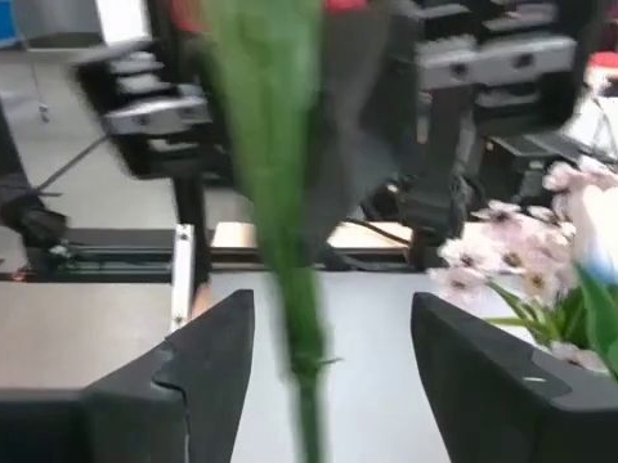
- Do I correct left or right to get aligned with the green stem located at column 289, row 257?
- Left
